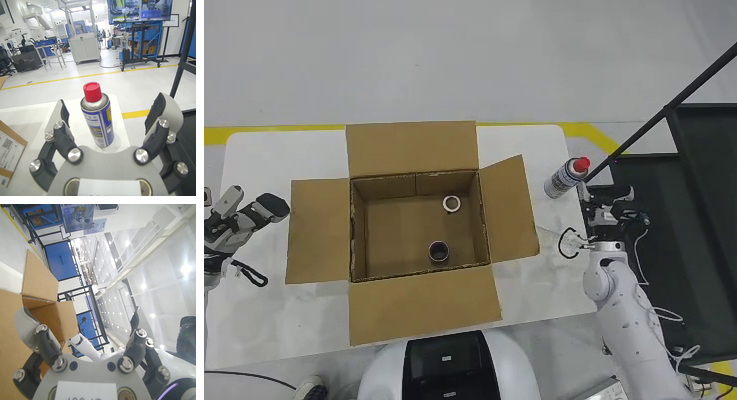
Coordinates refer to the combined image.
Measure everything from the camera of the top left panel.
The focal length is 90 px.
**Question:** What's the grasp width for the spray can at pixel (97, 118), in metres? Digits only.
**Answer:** 0.057

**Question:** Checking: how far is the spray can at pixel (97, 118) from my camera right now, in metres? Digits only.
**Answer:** 0.177

